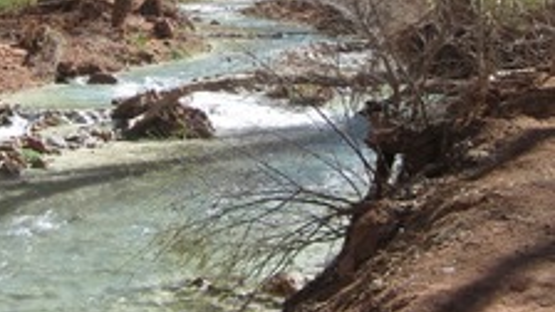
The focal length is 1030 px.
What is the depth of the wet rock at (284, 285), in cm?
634.4
